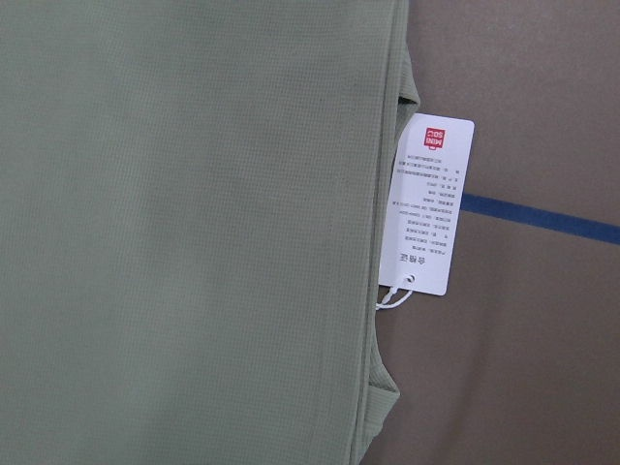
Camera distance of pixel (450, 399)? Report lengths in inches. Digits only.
9.8
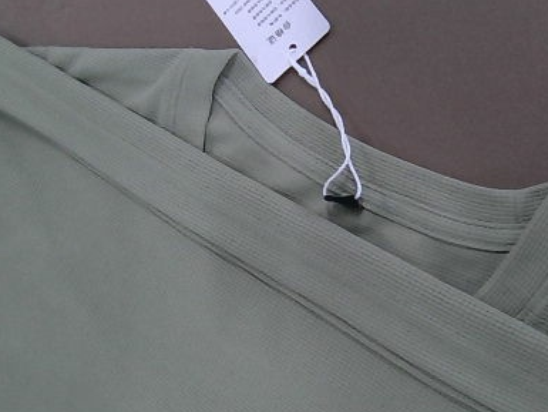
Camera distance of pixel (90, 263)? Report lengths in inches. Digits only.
14.0
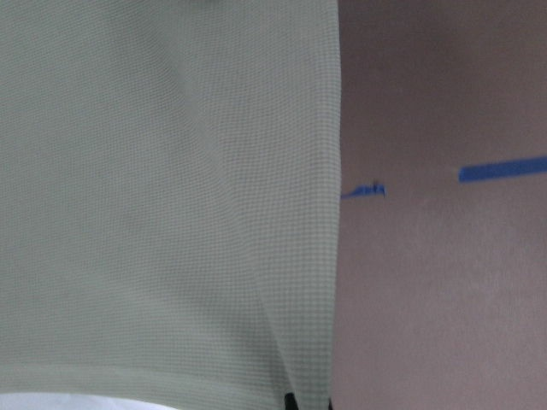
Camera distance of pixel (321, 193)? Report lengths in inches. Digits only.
6.6
